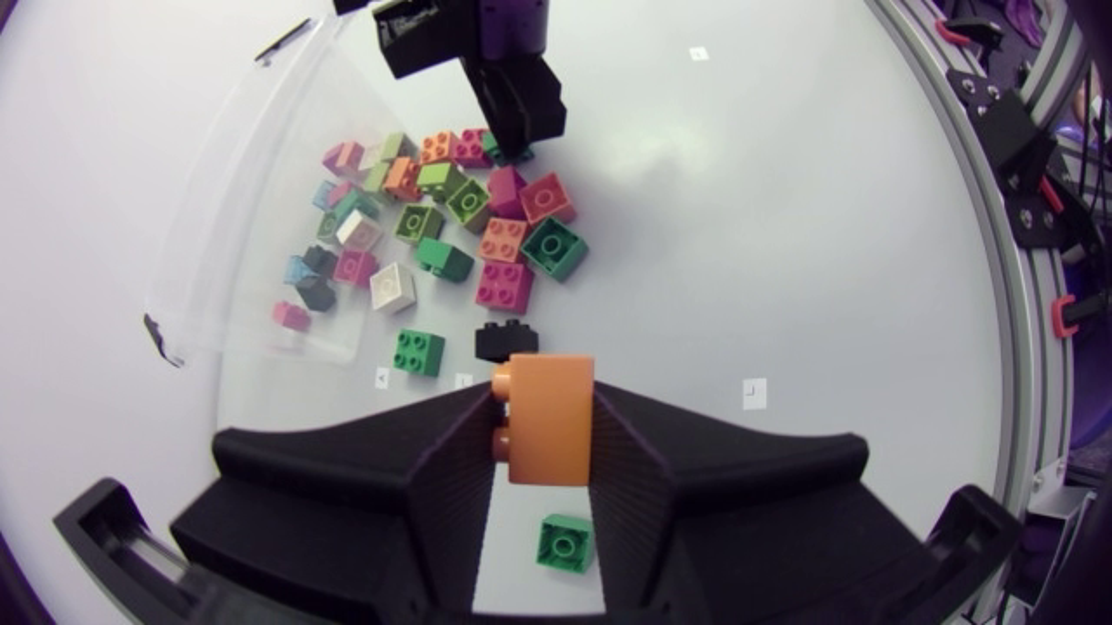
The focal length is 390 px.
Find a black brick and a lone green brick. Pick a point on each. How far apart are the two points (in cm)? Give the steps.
Black brick: pixel (506, 339), depth ≈ 24.2 cm
Lone green brick: pixel (563, 542), depth ≈ 20.4 cm
Offset in the image plane ≈ 12.9 cm
Depth offset = 24.2 - 20.4 = 3.8 cm
Total distance = √(offset in the image plane² + depth offset²) = √(12.9² + 3.8²) = 13.4 cm
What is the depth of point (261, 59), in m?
0.273
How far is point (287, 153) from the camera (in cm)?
22.9
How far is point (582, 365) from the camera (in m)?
0.096
